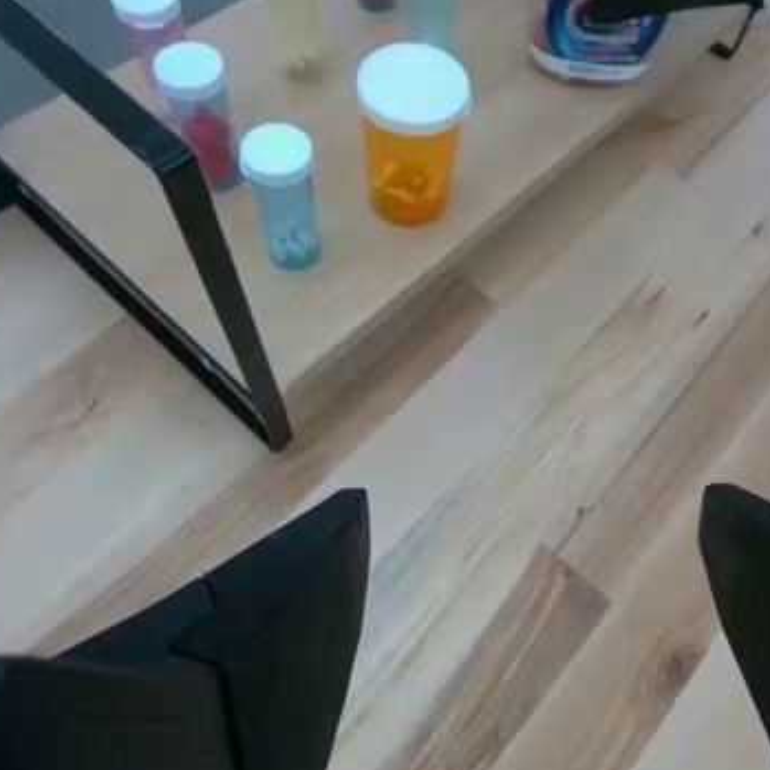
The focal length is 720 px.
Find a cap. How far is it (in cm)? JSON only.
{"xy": [411, 78], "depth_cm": 28.6}
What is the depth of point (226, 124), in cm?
30.6
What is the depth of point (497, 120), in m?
0.372
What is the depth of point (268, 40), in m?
0.381
